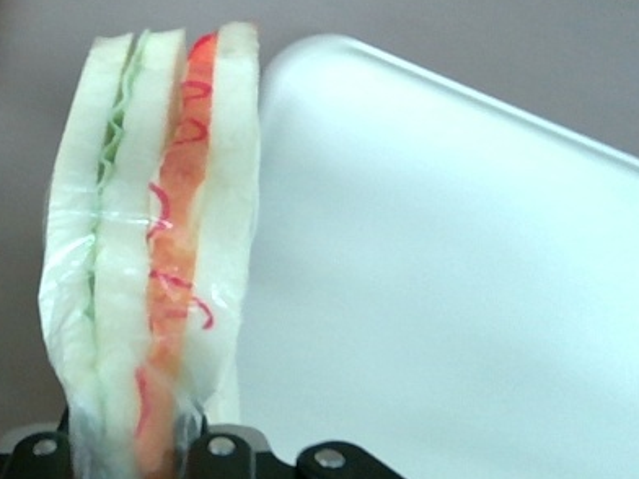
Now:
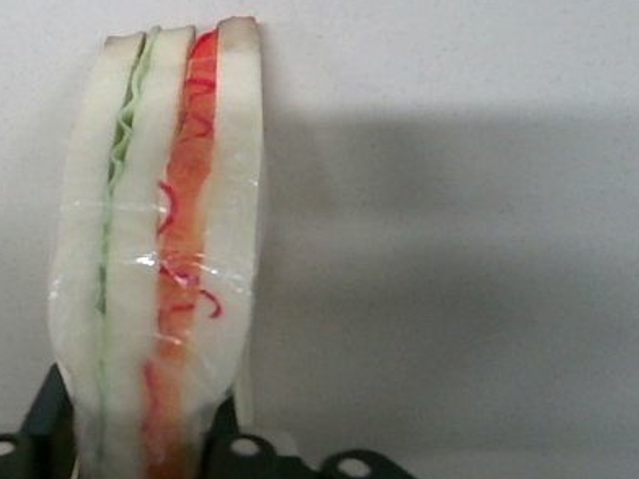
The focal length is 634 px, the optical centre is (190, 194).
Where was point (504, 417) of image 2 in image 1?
[584, 466]
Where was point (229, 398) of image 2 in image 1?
on the gripper
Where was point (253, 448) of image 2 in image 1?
on the gripper
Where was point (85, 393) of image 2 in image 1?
moved
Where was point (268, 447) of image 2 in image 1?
on the gripper
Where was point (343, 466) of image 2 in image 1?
on the gripper
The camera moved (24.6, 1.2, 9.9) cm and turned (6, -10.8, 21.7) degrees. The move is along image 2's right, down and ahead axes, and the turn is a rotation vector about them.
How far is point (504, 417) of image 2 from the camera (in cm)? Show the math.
Match in image 1: (584, 466)
Lens distortion: small
Corrected for the turn = (584, 466) rotated by (-6, 10.8, -21.7) degrees = (905, 371)
Parallax in x = 905 − 504 = 401 px
Pixels from centre = 905 − 190 = 715 px
Depth = (focal length × move right − pixels from centre × move ahead) ÷ parallax = (634 × 24.6 − 715 × 9.9) ÷ 401 = (15596.4 − 7078.5) ÷ 401 = 8517.9 ÷ 401 = 21.2 cm
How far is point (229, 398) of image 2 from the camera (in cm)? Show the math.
Match in image 1: it moves with the camera, so can't triangulate
Depth by eye ≈ 13.6 cm
